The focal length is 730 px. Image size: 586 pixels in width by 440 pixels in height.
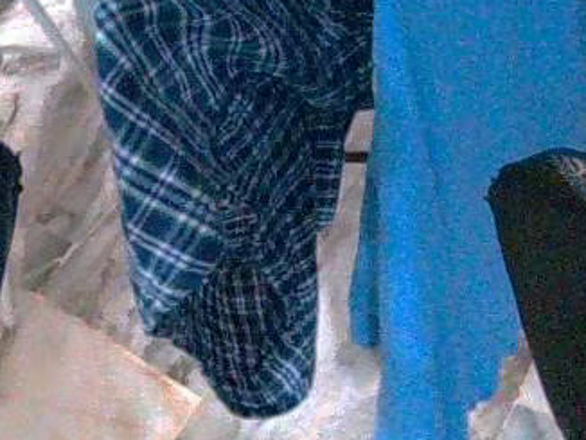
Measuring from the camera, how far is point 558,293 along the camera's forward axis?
0.301 ft

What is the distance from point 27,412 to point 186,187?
2.411ft

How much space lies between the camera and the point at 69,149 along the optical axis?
116.9cm

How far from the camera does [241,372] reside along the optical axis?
385 millimetres

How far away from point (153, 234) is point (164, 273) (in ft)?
0.05

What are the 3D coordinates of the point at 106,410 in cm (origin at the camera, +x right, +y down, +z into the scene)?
(-22.6, 23.0, 89.2)

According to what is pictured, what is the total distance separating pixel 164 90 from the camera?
26.9 cm

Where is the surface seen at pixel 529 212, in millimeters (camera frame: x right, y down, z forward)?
(29, -1, 97)

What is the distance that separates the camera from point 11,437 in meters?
0.89

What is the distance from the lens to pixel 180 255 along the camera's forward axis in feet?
0.92

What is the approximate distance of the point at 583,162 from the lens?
0.312 feet

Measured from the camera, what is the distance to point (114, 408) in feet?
2.93

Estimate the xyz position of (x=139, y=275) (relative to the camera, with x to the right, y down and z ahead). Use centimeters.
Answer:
(-6.0, 2.2, 28.4)

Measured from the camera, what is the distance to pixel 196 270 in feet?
0.93

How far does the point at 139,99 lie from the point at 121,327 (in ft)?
2.42

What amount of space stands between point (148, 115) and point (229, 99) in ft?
0.15
